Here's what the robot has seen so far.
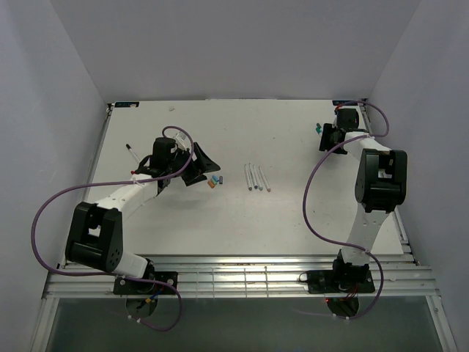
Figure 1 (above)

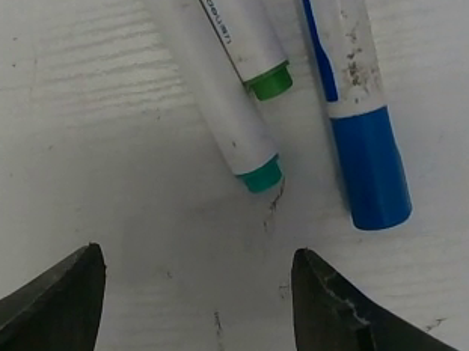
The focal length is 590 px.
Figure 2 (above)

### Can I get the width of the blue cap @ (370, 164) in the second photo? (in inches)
0.6

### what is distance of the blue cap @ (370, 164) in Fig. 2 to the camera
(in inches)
5.9

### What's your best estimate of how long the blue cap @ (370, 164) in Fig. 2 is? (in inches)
1.2

